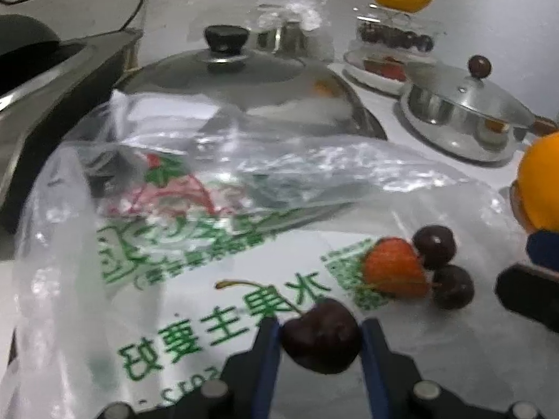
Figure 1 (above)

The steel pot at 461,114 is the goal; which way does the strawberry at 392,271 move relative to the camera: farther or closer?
farther
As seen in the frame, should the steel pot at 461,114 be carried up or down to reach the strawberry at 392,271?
down
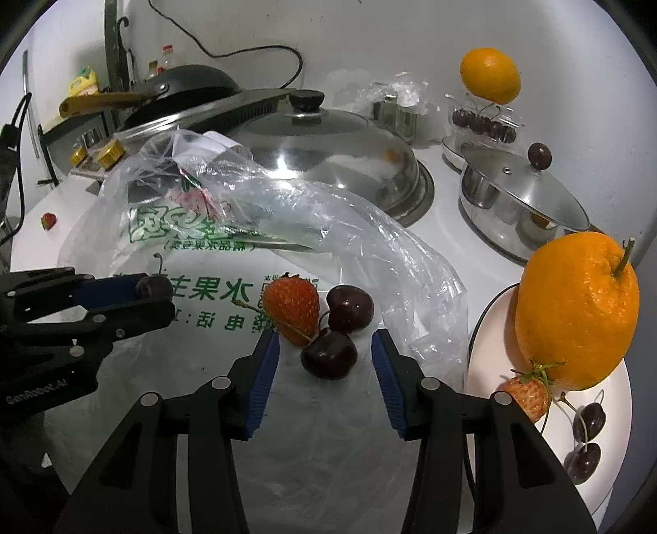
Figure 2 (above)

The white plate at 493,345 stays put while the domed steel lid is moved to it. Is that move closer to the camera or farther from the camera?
closer
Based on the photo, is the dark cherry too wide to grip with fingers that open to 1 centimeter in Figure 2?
yep
